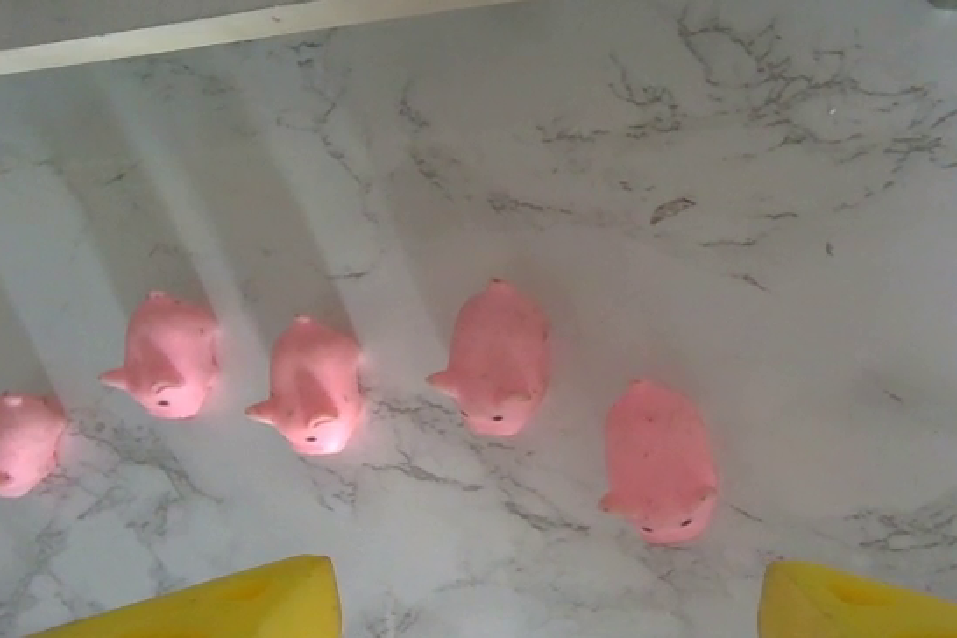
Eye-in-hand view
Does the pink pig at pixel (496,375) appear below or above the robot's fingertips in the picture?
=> above
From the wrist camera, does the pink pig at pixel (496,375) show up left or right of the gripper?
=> left
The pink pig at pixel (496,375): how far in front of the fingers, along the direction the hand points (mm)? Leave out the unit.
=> 114
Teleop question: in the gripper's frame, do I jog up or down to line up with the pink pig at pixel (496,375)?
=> down
